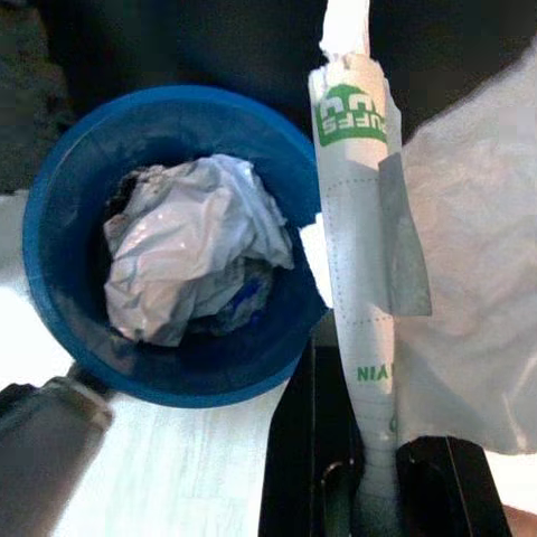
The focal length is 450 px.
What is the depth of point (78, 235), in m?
0.492
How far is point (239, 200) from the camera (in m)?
0.594
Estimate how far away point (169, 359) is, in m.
0.533
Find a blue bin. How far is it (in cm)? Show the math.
Position in the image: (53, 223)
Edge pixels: (162, 87), (182, 407)
Span in the image = √((182 - 162)² + (407 - 87)²) = 321 px
True span ≈ 32.3 cm
Distance from the camera = focal length × true span / span in the image = 450 × 32.3 / 321 = 45.3 cm
